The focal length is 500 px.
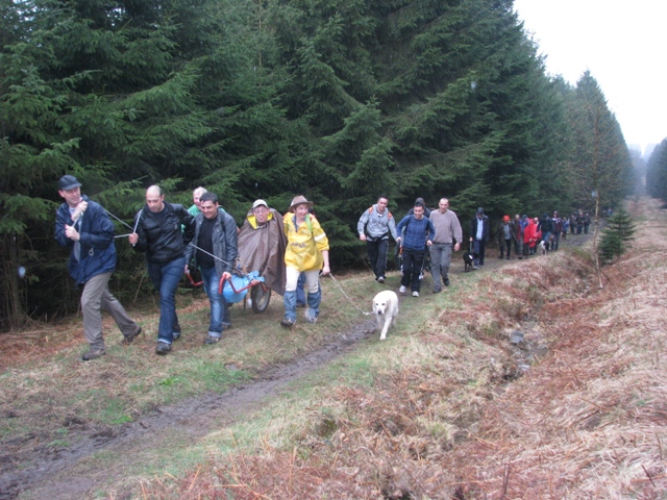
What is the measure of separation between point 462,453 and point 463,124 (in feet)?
56.9

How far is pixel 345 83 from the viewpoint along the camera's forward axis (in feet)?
51.2

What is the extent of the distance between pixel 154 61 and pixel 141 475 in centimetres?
883

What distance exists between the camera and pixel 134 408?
17.1ft

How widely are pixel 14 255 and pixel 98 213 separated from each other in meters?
4.26

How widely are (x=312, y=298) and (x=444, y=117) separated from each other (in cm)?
1073

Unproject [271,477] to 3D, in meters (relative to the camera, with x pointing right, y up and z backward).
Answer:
(-0.45, -1.66, -3.62)

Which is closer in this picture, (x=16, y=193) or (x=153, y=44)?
(x=16, y=193)

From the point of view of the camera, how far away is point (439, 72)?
59.4 ft

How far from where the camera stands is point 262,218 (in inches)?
321

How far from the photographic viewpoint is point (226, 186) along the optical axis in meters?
11.1

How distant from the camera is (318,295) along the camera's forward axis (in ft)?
27.7

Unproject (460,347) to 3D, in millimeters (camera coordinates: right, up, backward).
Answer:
(1948, -1499, -7660)

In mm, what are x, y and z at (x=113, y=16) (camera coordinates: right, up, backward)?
(-4614, 4898, -10422)

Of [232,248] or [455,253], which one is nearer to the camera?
[232,248]

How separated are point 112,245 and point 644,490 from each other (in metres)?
5.99

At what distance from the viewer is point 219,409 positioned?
17.6ft

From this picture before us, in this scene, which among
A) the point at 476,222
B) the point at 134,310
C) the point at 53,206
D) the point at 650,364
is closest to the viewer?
the point at 650,364

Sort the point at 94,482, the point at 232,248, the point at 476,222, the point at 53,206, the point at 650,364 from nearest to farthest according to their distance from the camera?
1. the point at 94,482
2. the point at 650,364
3. the point at 232,248
4. the point at 53,206
5. the point at 476,222

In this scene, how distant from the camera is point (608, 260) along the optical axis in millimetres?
20375

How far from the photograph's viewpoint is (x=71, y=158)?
27.8ft

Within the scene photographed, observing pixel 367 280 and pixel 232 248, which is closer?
pixel 232 248

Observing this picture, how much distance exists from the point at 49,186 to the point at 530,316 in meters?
10.1
